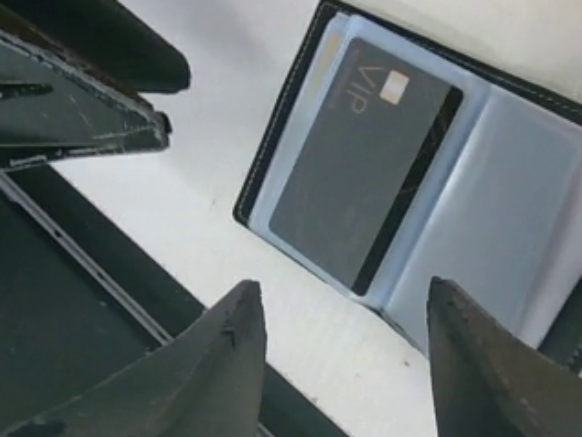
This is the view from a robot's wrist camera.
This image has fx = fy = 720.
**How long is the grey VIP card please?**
Approximately 8.6 cm.

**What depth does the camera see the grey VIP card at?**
Approximately 26.7 cm.

